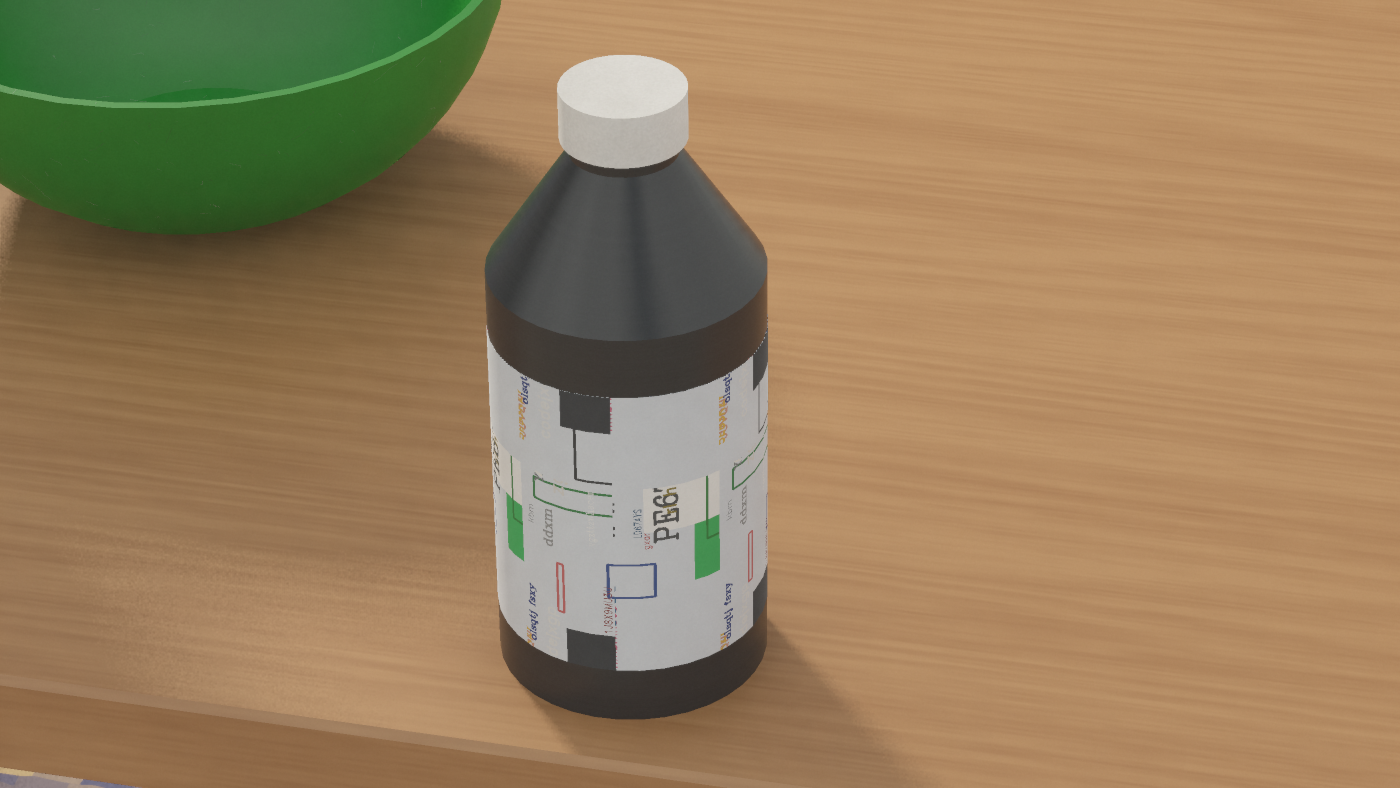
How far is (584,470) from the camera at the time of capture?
0.959m

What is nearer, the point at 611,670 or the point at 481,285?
the point at 611,670

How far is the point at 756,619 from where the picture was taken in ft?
3.301

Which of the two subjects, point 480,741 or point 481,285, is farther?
point 481,285

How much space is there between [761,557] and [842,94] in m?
0.290

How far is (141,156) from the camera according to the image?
112.1 centimetres

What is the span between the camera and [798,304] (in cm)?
115.6

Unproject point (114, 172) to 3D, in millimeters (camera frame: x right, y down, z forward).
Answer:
(-161, -61, 1127)

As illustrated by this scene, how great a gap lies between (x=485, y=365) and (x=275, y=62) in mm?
176

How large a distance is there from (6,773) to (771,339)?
4.320ft

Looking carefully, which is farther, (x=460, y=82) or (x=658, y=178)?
(x=460, y=82)

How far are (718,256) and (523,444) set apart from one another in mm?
66

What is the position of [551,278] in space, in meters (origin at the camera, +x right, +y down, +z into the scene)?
(-0.034, -0.027, 0.943)

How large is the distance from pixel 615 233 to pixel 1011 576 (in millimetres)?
169

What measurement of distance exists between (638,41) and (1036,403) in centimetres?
23.4

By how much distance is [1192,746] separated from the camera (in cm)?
98.8

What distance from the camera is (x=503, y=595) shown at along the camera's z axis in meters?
1.005

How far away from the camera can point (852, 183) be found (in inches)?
47.70

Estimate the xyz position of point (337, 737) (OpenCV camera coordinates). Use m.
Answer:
(-0.088, 0.084, 0.999)

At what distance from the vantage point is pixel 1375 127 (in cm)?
123.7

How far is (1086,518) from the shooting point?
106.8 cm
